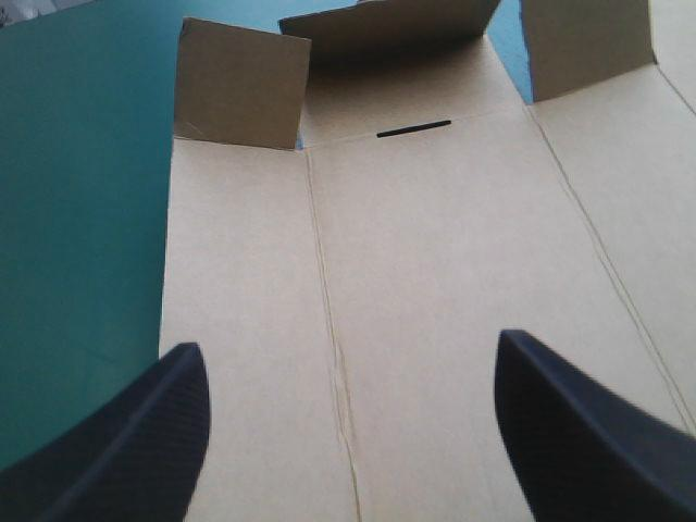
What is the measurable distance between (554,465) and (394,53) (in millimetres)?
435

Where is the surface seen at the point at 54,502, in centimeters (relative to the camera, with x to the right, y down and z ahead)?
(-3.3, 3.1, 6.3)

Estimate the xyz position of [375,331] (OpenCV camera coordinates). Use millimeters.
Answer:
(20, 60, 329)

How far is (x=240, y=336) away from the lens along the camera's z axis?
33.8 centimetres

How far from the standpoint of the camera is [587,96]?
16.77 inches

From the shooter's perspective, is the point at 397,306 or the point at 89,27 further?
the point at 89,27

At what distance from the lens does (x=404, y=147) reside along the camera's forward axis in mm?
417

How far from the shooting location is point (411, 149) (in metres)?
0.415

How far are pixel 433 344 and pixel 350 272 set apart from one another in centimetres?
7.2

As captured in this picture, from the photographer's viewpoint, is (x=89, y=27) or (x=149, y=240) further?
(x=89, y=27)

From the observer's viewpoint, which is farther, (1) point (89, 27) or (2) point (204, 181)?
(1) point (89, 27)

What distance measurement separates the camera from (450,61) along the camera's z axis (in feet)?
1.543

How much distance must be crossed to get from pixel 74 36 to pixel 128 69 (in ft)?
0.336

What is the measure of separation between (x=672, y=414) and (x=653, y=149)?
7.55 inches

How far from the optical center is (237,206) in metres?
0.402

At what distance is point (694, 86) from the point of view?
417 millimetres

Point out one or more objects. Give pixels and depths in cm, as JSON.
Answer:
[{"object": "side panel", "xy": [249, 326], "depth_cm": 34.1}]

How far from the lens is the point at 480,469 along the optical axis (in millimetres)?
279
